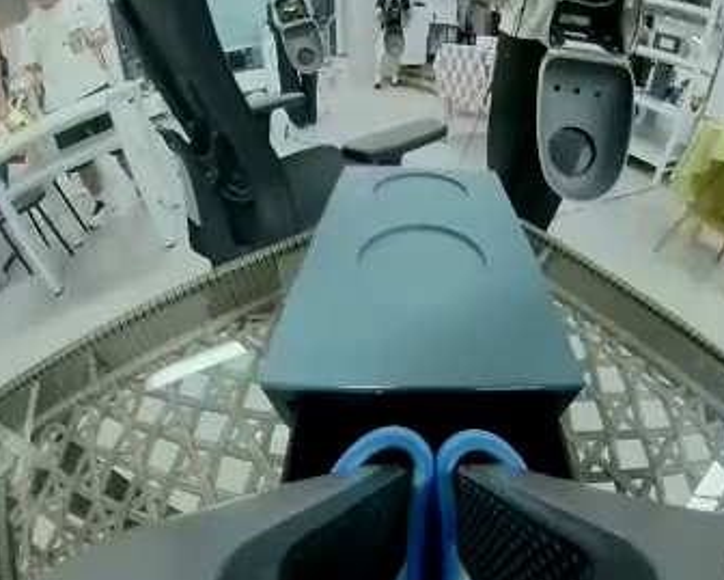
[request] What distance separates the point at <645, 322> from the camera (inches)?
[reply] about 9 in
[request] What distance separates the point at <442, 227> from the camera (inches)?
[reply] about 8 in
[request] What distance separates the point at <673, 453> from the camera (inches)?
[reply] about 6 in
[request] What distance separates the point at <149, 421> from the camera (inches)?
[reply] about 9 in
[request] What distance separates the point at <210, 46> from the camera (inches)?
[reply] about 14 in
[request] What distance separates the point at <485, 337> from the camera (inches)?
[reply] about 6 in
